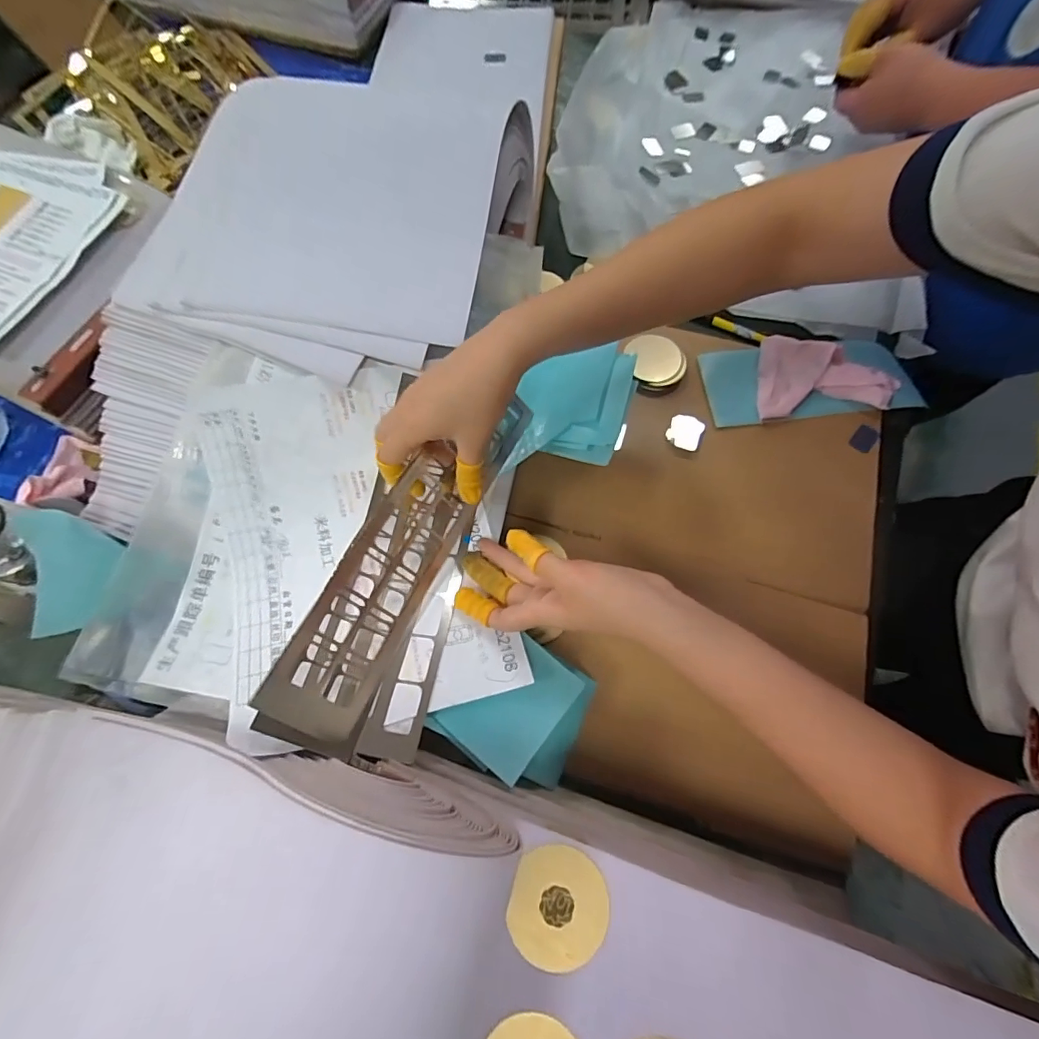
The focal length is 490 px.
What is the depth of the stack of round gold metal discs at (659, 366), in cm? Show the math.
Edge pixels: (624, 352), (683, 352)
Real span ≈ 6.3 cm
Apparent span = 683 - 624 = 59 px
Distance = focal length × real span / apparent span = 490 × 6.3 / 59 = 52.3 cm
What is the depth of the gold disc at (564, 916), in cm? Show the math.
Edge pixels: (558, 843), (558, 974)
Real span ≈ 7.7 cm
Apparent span = 974 - 843 = 131 px
Distance = focal length × real span / apparent span = 490 × 7.7 / 131 = 28.8 cm
